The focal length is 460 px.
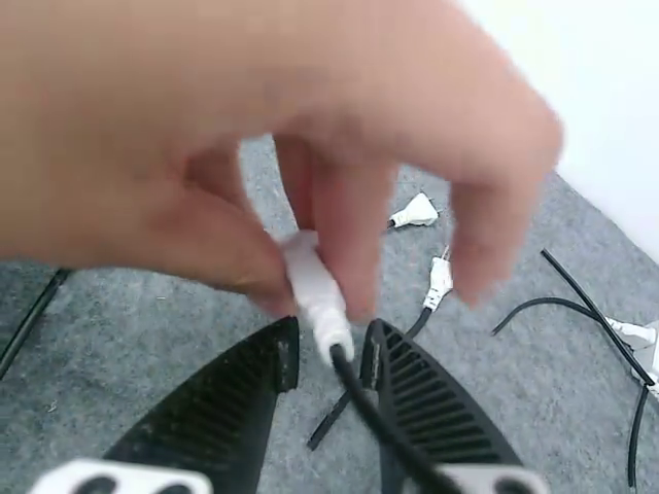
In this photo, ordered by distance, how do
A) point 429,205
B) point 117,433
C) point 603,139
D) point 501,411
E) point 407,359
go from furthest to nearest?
point 603,139
point 429,205
point 501,411
point 117,433
point 407,359

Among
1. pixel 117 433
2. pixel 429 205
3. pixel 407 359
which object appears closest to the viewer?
pixel 407 359

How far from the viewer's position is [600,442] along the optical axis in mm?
333

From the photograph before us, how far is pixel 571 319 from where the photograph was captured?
0.380 metres

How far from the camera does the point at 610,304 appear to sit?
16.04 inches

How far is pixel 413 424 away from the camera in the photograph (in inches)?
3.59

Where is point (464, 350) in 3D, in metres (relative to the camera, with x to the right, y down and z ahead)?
(0.087, 0.071, 0.322)

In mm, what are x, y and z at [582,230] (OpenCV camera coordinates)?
(230, -17, 441)

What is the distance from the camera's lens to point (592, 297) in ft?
1.320

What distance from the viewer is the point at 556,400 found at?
334 mm

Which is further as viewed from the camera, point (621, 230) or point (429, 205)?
point (621, 230)

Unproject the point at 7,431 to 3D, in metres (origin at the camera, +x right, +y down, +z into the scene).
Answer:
(-0.147, 0.082, 0.205)

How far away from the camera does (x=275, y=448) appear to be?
0.796ft

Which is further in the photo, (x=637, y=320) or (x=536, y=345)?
(x=637, y=320)

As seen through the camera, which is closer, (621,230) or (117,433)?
(117,433)

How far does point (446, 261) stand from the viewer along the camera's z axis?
1.113ft

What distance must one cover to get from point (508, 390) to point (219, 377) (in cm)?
27.2

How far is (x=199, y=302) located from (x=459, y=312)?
18.3 cm

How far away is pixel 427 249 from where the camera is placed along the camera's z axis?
1.154 ft

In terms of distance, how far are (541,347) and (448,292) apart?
8.5 centimetres

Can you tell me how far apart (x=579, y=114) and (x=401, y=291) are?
0.880 ft

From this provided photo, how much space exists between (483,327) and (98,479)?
30.4 cm
